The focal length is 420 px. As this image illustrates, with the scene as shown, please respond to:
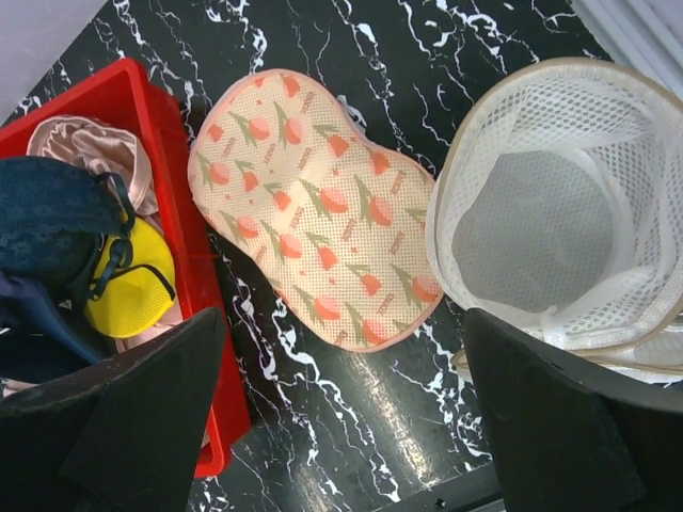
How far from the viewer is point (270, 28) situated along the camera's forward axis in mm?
459

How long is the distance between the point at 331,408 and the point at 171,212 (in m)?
0.261

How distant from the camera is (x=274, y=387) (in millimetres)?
467

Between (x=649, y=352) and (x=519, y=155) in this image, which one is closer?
(x=649, y=352)

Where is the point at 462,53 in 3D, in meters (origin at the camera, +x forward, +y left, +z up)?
(0.388, -0.109, 0.194)

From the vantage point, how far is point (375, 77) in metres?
0.418

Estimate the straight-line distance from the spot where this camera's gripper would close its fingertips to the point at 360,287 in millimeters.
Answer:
261

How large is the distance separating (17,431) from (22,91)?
2.421 feet

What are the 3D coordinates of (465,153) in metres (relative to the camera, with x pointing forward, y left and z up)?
(0.261, -0.075, 0.067)

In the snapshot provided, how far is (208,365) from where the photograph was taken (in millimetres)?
131

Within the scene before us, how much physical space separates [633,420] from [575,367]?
0.030 m

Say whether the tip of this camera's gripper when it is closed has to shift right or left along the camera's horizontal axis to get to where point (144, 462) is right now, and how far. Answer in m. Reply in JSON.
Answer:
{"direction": "left", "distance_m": 0.042}

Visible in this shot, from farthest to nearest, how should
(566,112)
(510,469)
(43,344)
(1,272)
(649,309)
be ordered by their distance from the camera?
(43,344)
(1,272)
(566,112)
(649,309)
(510,469)

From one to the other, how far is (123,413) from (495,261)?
351 mm

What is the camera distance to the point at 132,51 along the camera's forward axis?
0.531 m

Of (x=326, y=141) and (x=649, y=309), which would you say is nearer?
(x=649, y=309)

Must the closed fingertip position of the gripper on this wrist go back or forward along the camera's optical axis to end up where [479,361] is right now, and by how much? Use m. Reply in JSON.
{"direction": "back", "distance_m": 0.019}

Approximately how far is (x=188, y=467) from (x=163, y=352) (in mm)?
38

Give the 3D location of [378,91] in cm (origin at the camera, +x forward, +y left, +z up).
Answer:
(41.7, -3.3, 17.0)

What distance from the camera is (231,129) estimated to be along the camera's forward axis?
0.450 meters

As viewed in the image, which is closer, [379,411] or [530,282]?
[530,282]

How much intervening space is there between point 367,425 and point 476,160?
0.288 meters

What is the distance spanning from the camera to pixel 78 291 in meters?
0.414

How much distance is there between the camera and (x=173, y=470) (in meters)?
0.105

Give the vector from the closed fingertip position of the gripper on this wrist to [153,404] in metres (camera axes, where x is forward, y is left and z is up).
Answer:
(-0.055, 0.042, -0.013)

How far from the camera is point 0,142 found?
0.508 m

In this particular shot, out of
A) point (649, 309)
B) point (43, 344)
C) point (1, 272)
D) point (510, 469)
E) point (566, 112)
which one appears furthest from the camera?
point (43, 344)
